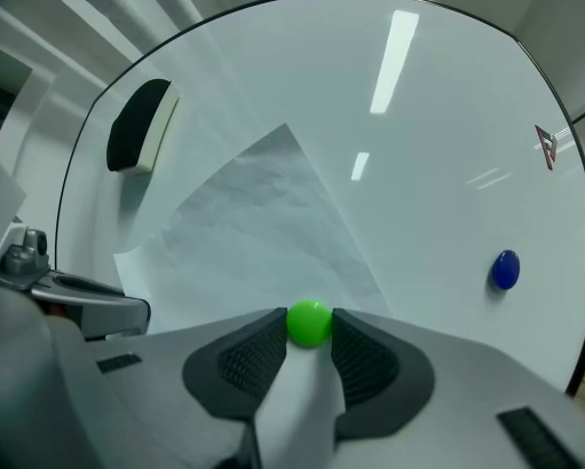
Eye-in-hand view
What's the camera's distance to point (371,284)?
101 millimeters
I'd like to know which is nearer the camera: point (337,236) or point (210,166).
Point (337,236)
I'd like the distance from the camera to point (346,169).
109 millimeters
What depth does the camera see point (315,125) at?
116 millimeters
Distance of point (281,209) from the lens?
117 millimeters
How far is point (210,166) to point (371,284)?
154 millimeters
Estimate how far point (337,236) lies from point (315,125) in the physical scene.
86 millimeters
